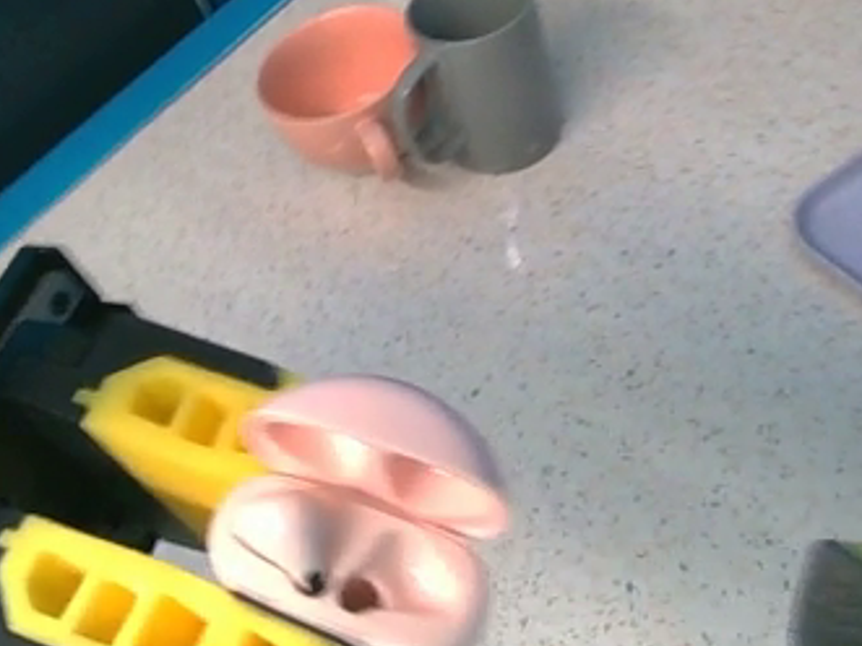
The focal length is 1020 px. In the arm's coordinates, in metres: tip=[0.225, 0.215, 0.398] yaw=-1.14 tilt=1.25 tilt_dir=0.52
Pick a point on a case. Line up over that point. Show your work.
Case: at (358, 540)
Spot straight below the gripper: below the image
Offset right in the image ≈ -0.022 m
Offset up in the image ≈ 0.041 m
Image right, in the arm's axes = (cos(yaw), sin(yaw)) = (cos(-1.14), sin(-1.14)) = (0.418, -0.909)
Image up, in the arm's axes = (-sin(yaw), cos(yaw)) = (0.909, 0.418)
Move = offset right * image right + offset up * image up = -0.022 * (0.418, -0.909) + 0.041 * (0.909, 0.418) = (0.028, 0.037) m
Goal = tip + move = (0.225, 0.215) + (0.028, 0.037) = (0.253, 0.252) m
Distance to move = sqrt(0.028^2 + 0.037^2) = 0.046 m
Already lined up (within 0.02 m)? 0.046 >= 0.02, so no
